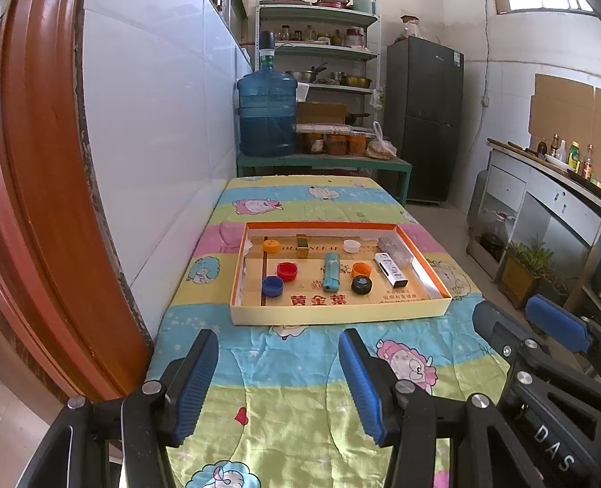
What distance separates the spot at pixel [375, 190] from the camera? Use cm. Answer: Approximately 82.1cm
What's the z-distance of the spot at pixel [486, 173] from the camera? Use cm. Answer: Approximately 152.3cm
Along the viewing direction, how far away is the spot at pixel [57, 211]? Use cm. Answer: Approximately 14.1cm
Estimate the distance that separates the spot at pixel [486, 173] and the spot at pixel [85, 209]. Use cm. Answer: Approximately 207.1cm
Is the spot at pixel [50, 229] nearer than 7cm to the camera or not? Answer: No
